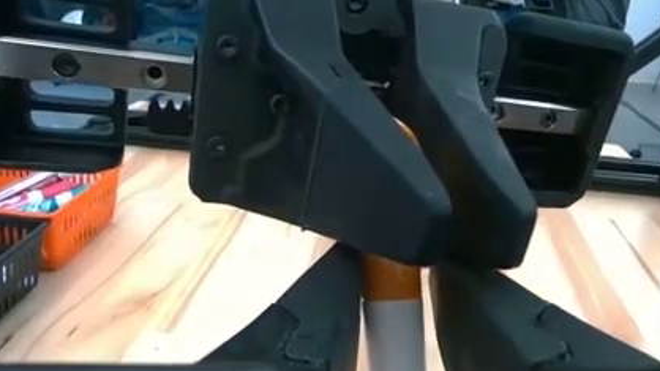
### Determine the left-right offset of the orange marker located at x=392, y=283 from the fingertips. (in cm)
0.3cm left.

